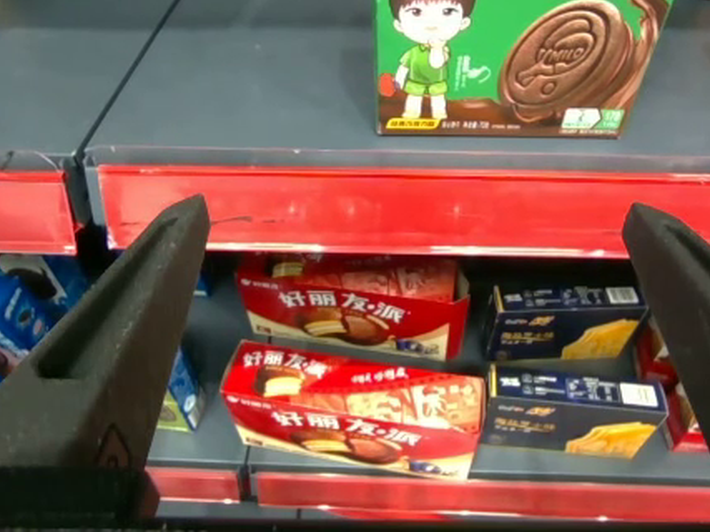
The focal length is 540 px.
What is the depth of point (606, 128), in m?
0.24
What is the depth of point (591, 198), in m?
0.25
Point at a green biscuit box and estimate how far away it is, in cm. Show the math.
Pixel: (527, 17)
Endpoints: (376, 35), (659, 35)
Span in the image = 659 − 376 = 283 px
Actual span ≈ 11.0 cm
Depth = focal length × actual span ÷ span in the image = 540 × 11.0 ÷ 283 = 21.0 cm
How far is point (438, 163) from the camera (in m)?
0.25
